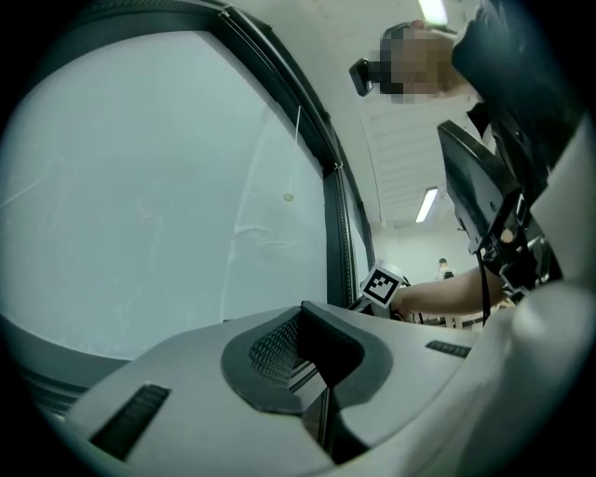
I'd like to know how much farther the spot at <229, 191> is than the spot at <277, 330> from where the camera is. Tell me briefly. Something like 14.3 cm.
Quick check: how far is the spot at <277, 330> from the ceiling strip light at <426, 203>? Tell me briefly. It's about 277.1 cm.
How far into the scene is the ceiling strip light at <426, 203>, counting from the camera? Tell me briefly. That's 179.8 cm.
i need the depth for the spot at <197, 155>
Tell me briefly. 17.3 cm.
